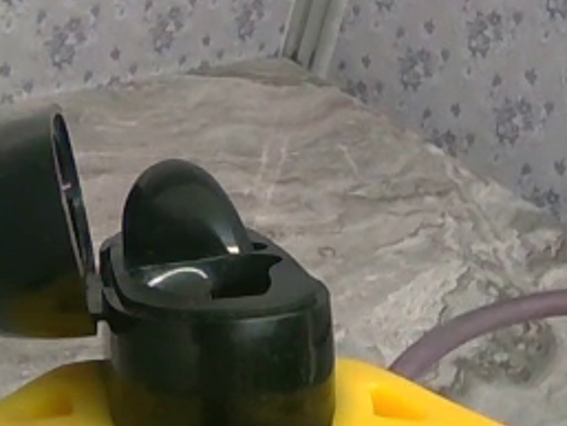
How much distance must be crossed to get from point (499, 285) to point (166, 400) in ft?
1.956

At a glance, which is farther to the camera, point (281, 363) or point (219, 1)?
point (219, 1)

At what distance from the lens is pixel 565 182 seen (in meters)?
0.820

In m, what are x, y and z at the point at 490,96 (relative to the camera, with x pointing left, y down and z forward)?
(-0.198, -0.114, 0.846)

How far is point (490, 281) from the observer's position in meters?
0.648

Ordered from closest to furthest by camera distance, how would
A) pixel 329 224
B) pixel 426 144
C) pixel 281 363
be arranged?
pixel 281 363 → pixel 329 224 → pixel 426 144

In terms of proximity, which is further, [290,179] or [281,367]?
[290,179]

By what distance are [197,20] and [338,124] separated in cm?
17.4

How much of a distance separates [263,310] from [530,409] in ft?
1.644

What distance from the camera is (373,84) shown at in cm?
93.3

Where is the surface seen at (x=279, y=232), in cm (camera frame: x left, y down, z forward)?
(0.4, 1.3, 62.9)

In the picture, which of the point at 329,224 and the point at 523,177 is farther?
the point at 523,177

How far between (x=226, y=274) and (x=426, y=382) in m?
0.463

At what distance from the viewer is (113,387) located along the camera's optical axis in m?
0.077

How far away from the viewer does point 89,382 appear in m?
0.083

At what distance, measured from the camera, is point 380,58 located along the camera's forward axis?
3.020ft

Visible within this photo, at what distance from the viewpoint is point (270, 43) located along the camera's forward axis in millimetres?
939

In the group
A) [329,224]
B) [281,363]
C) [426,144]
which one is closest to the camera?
[281,363]

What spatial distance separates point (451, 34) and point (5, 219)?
2.708ft

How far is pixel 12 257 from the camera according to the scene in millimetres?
73

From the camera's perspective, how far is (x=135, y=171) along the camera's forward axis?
2.129 ft

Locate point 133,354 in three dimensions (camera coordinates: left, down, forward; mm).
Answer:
(13, 12, 74)

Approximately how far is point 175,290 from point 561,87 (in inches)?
30.23
